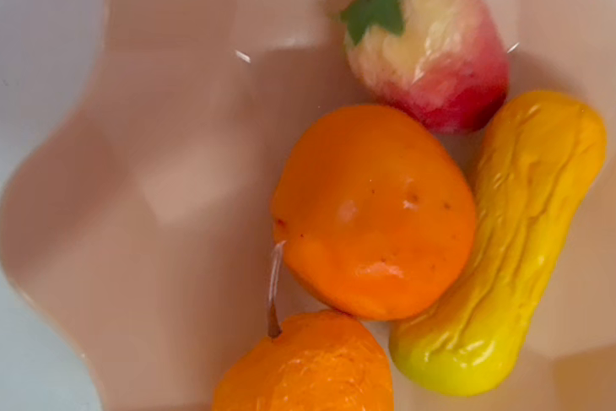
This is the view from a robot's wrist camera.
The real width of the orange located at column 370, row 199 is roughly 6.9 cm.
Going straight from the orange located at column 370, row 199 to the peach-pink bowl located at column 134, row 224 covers 8.3 cm.
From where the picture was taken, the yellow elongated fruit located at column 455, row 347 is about 20.3 cm away.
